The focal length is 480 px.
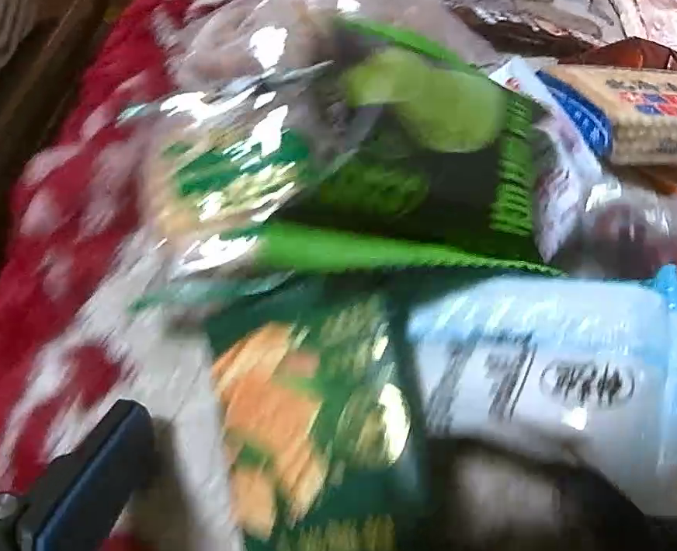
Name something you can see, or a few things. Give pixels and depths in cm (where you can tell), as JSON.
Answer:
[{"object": "green packet", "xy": [312, 430]}, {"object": "wafer pack", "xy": [669, 112], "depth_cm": 12.7}]

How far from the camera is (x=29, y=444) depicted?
0.109 meters

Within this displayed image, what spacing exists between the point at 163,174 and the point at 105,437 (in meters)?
0.067

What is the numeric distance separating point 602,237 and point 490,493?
0.073 m

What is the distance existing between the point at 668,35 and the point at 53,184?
338 millimetres

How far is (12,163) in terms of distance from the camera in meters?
0.159

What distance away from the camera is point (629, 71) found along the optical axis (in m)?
0.159

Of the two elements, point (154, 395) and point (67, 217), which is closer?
point (154, 395)

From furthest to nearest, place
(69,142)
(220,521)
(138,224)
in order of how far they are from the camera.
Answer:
(69,142), (138,224), (220,521)

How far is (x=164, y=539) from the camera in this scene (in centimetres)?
9.8

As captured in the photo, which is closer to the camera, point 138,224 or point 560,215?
point 560,215

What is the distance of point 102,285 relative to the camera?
13.4 cm

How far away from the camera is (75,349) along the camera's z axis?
0.125 metres

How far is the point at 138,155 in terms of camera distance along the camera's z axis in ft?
0.484

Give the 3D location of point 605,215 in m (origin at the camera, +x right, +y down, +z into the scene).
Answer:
(0.072, -0.016, 0.113)

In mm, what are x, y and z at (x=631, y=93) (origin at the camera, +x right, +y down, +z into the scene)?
(105, -65, 139)

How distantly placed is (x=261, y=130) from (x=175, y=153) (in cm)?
2.4

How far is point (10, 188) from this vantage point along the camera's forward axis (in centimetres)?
15.6
